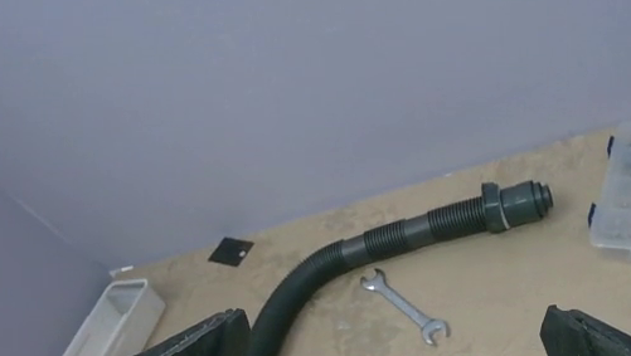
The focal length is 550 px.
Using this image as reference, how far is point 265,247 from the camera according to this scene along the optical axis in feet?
3.103

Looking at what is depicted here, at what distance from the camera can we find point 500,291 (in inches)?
25.29

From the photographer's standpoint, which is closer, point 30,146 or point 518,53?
point 518,53

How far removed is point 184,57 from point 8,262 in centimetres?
51.4

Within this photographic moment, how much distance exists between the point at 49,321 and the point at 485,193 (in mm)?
794

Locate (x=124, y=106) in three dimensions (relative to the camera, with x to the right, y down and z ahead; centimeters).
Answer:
(-27.2, -10.3, 84.9)

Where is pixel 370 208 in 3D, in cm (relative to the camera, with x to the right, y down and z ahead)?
(9.1, 4.9, 87.6)

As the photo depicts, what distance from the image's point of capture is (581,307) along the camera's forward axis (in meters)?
0.572

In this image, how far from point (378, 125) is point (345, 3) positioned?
0.628ft

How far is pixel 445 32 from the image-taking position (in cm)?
67.6

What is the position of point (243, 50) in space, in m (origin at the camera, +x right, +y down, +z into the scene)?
(-0.090, -0.166, 0.747)

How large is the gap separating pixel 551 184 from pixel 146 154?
2.023ft

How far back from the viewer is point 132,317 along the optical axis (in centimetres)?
91.6

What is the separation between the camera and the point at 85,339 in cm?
95.0

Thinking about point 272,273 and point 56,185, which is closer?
point 272,273

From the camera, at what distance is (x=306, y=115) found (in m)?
0.805

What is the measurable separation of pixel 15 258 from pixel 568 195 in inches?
35.95

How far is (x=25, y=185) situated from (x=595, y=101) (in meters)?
0.929

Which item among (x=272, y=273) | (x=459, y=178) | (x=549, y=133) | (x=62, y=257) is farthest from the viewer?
(x=62, y=257)

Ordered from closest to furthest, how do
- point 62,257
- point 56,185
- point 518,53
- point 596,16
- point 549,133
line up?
point 596,16 → point 518,53 → point 549,133 → point 56,185 → point 62,257

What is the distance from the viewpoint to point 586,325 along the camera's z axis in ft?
0.357

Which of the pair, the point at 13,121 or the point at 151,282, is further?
the point at 151,282

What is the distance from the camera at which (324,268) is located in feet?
2.581
